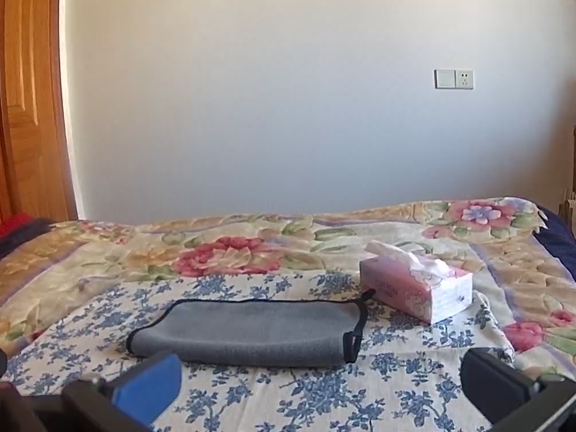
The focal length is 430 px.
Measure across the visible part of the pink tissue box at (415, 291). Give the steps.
Physical size ≈ 17.3 cm
Edge pixels: (361, 283), (472, 300)
Size in the image = sqrt((472 - 361)^2 + (300 - 283)^2) = 112 px
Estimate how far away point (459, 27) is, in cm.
160.8
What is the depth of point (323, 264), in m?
0.872
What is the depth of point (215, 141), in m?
1.892
